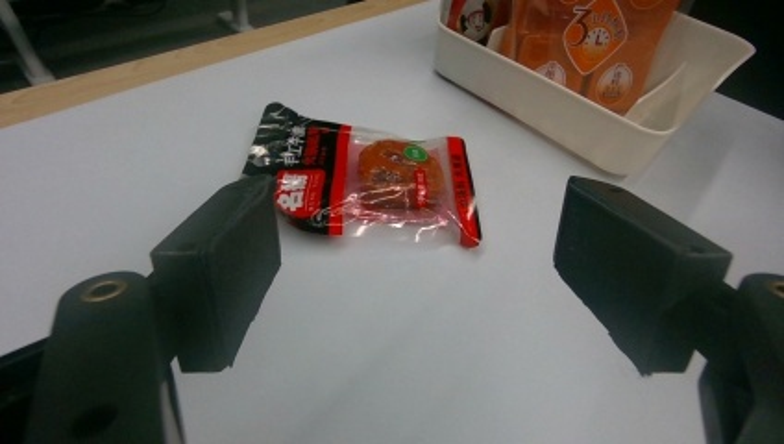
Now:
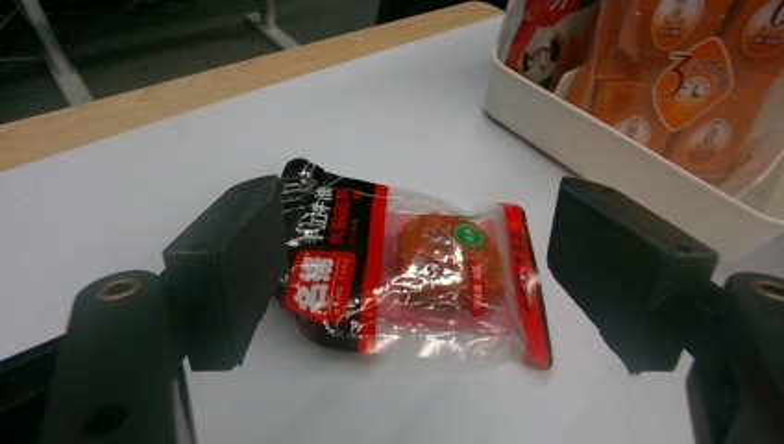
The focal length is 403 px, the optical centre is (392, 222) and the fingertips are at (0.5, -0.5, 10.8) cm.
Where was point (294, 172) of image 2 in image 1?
[272, 115]
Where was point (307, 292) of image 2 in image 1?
[287, 197]
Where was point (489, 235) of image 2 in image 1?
[434, 156]
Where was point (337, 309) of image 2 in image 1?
[311, 207]
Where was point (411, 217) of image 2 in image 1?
[369, 143]
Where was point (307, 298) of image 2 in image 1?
[287, 202]
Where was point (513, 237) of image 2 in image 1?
[453, 158]
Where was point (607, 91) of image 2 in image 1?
[528, 43]
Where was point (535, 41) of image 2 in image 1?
[469, 5]
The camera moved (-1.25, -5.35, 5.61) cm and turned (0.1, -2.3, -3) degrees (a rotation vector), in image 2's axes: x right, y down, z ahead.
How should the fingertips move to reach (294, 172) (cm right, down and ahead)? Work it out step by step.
Match in image 1: (272, 115)
Lens distortion: small
Corrected for the turn = (272, 115) rotated by (-0.1, 2.3, 3) degrees = (295, 111)
Disparity in y = 111 - 172 = -61 px
Pixels from centre = 111 - 222 = -111 px
Depth = (focal length * move down - pixels from centre * move ahead) / disparity = (403 * (-5.35) - (-111) * 5.61) / (-61) = (-2156.05 - (-622.71)) / (-61) = -1533.34 / (-61) = 25.1 cm
Right of the camera = (x - centre x) * depth / focal length = (294 - 392) * 25.1 / 403 = -6.1 cm
Down from the camera = (y - centre y) * depth / focal length = (172 - 222) * 25.1 / 403 = -3.1 cm
From the fingertips = (right, down, depth) - fingertips = (-6.1, -3.1, 25.1) - (0.5, -0.5, 10.8) = (-6.6, -2.6, 14.3) cm
If I closed now, would that point be between the fingertips? no
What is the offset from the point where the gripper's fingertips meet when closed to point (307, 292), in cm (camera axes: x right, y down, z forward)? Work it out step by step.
Match in image 1: (287, 197)
Lens distortion: small
Corrected for the turn = (287, 197) rotated by (-0.1, 2.3, 3) degrees = (306, 193)
Disparity in y = 193 - 292 = -99 px
Pixels from centre = 193 - 222 = -29 px
Depth = (focal length * move down - pixels from centre * move ahead) / disparity = (403 * (-5.35) - (-29) * 5.61) / (-99) = (-2156.05 - (-162.69)) / (-99) = -1993.36 / (-99) = 20.1 cm
Right of the camera = (x - centre x) * depth / focal length = (307 - 392) * 20.1 / 403 = -4.2 cm
Down from the camera = (y - centre y) * depth / focal length = (292 - 222) * 20.1 / 403 = 3.5 cm
From the fingertips = (right, down, depth) - fingertips = (-4.2, 3.5, 20.1) - (0.5, -0.5, 10.8) = (-4.7, 4.0, 9.3) cm
If I closed now, would that point be between the fingertips? no
